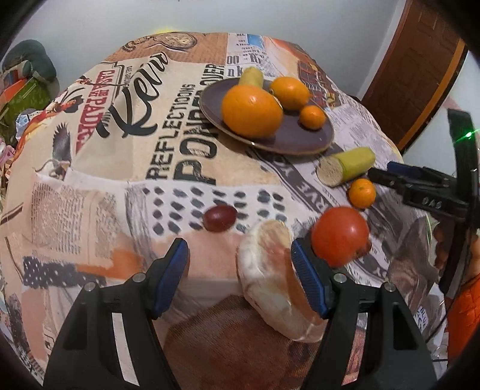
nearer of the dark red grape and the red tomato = The red tomato
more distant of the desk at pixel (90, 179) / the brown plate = The brown plate
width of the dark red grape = 2.9 centimeters
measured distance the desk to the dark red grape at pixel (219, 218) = 14.1 centimeters
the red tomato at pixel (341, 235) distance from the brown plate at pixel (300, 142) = 14.4 centimeters
